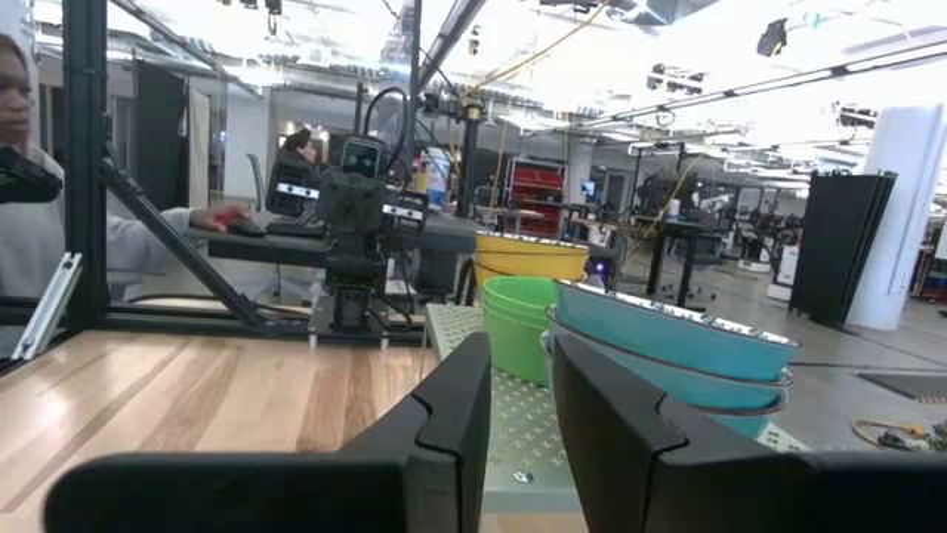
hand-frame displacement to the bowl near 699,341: right 9cm, down 5cm, forward 9cm
